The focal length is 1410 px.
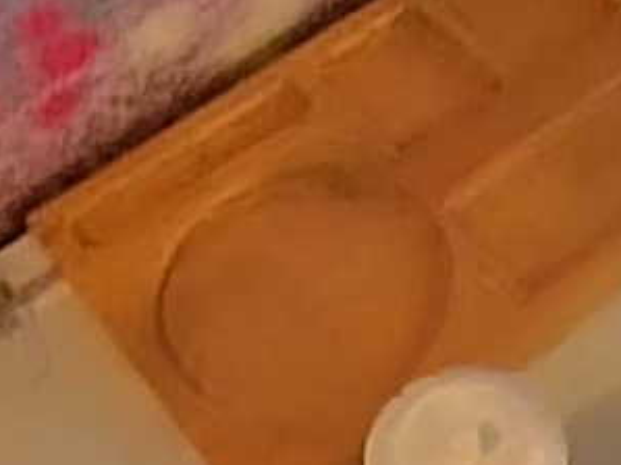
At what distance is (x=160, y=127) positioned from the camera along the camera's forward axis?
2.706 feet

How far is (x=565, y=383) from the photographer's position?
699 mm

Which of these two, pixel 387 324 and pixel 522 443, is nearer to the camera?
pixel 522 443

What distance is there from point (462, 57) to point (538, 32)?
0.047 metres

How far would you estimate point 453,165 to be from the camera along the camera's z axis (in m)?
0.772

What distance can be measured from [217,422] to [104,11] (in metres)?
0.229

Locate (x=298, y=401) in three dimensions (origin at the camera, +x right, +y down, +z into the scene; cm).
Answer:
(-0.6, 8.5, 71.4)

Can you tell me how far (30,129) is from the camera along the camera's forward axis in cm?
79.4

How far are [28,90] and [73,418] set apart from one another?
179 millimetres

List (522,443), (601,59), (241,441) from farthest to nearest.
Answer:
(601,59) → (241,441) → (522,443)

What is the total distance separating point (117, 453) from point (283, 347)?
0.097 metres

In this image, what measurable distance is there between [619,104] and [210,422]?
281mm

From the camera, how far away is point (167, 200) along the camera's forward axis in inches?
30.60

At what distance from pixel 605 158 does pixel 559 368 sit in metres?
0.126

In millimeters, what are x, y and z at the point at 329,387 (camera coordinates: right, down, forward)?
(10, 78, 717)

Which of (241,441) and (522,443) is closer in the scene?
(522,443)

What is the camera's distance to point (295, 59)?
833mm

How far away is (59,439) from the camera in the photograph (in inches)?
28.77

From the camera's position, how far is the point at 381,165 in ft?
2.551

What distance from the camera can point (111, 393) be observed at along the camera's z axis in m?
0.740

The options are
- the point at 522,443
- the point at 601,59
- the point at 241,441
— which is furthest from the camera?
the point at 601,59

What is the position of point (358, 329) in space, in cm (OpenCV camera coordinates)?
(2.5, 5.0, 73.1)
